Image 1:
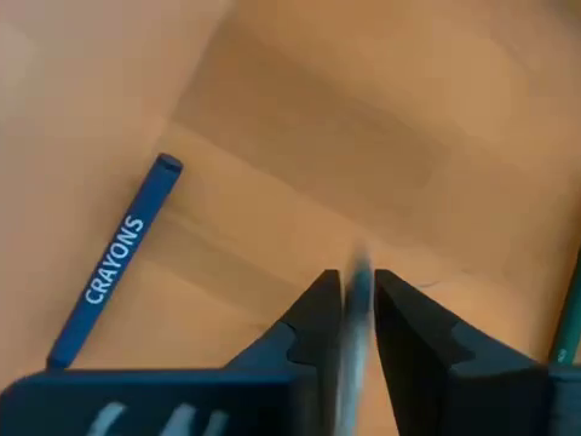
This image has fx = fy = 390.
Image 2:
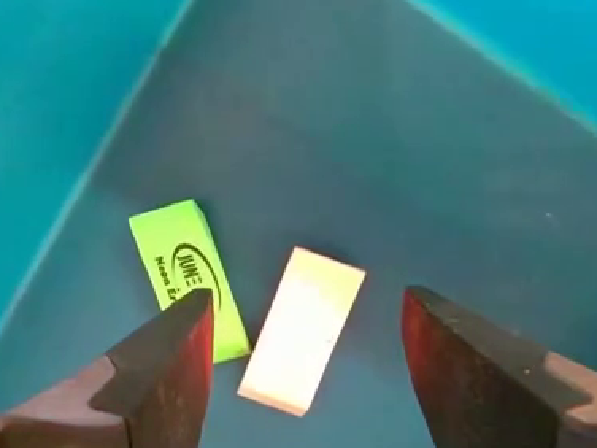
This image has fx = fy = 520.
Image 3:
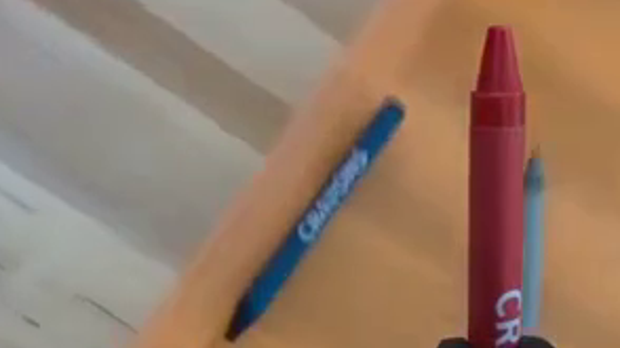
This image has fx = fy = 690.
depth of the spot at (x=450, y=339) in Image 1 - 65 millimetres
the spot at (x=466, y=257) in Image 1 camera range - 132 millimetres
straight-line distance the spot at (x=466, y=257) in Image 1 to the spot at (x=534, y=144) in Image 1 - 43 millimetres
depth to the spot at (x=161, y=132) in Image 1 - 122 millimetres
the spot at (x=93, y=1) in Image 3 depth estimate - 226 millimetres
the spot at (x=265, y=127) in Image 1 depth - 122 millimetres
